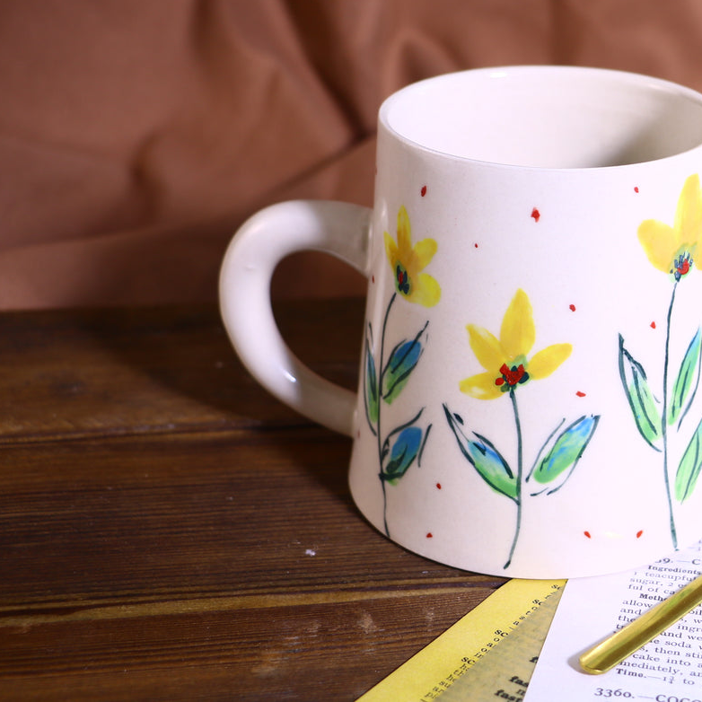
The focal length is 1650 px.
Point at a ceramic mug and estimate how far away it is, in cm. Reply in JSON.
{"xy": [523, 320], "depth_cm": 33.1}
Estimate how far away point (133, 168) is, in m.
0.574
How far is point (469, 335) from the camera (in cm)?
33.5
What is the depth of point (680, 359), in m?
0.344
